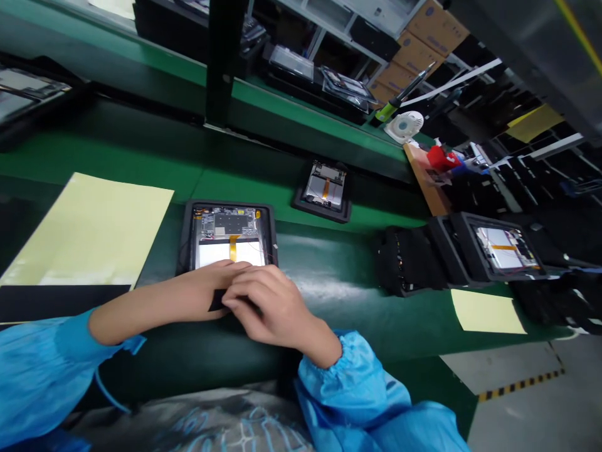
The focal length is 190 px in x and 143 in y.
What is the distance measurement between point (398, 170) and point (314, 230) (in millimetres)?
652

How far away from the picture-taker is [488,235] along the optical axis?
356 mm

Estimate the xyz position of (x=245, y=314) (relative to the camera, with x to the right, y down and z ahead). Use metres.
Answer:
(-0.058, 0.122, 0.208)

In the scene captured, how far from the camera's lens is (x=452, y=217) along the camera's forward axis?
1.189ft

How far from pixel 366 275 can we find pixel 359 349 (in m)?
0.228

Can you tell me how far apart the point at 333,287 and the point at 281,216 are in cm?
23.2

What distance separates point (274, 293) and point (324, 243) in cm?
26.0

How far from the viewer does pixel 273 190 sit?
463mm

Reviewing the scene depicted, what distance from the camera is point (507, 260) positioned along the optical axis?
13.83 inches

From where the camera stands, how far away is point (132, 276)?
11.36 inches

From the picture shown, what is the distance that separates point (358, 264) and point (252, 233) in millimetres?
269

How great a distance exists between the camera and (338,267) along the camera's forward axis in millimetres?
438

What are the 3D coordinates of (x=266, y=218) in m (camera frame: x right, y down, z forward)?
(-0.070, -0.019, 0.402)

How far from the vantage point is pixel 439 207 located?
2.291ft

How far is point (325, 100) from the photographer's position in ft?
2.389

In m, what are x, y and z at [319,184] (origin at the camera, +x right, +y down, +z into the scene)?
(0.051, -0.147, 0.520)

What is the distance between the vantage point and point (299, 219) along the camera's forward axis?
45.8 centimetres

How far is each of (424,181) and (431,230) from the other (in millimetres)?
552
